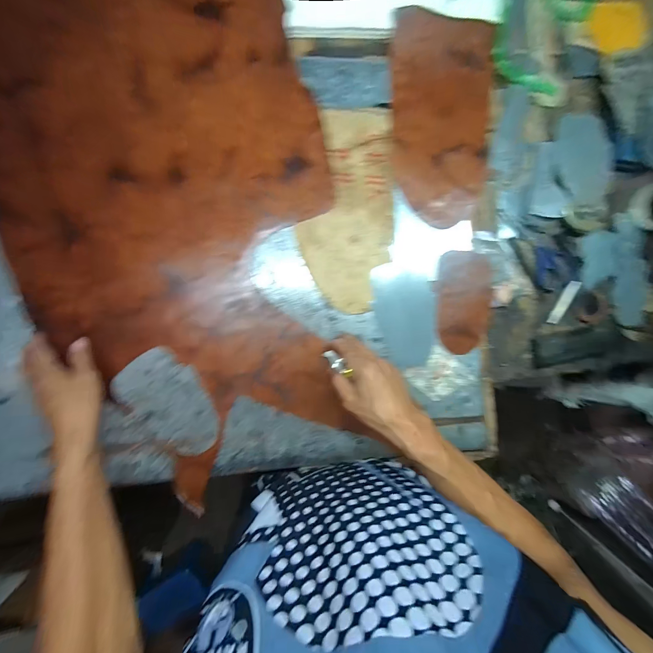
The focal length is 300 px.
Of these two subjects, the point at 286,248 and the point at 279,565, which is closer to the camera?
the point at 279,565

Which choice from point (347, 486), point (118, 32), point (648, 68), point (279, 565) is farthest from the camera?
point (648, 68)

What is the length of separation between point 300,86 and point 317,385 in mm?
454

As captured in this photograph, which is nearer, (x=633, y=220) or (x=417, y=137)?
(x=417, y=137)

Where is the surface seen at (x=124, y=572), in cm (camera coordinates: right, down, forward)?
(-21.2, 25.8, 31.8)

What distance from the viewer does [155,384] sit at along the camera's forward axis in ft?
1.47

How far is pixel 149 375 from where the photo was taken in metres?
0.44

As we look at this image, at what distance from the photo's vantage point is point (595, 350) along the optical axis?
1.827 ft

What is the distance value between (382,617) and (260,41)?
0.67 meters

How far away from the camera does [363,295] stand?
478 millimetres

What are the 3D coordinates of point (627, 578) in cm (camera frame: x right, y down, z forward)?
(112.5, 94.1, 115.5)

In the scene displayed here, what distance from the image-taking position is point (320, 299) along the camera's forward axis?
18.61 inches

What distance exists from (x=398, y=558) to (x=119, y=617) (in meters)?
0.28

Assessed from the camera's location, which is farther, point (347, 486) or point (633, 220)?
point (633, 220)

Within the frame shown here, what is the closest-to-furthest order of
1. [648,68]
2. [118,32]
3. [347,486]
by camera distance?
1. [347,486]
2. [118,32]
3. [648,68]

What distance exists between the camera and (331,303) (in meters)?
0.48

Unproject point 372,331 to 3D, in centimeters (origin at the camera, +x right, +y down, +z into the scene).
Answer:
(7.2, 0.9, 48.3)

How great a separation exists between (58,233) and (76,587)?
42.5 centimetres

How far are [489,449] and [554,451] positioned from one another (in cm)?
122.2

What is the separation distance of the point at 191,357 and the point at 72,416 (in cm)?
14.8

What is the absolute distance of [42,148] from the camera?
414mm

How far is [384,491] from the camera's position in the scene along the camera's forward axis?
1.094ft

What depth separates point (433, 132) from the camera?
0.49 meters
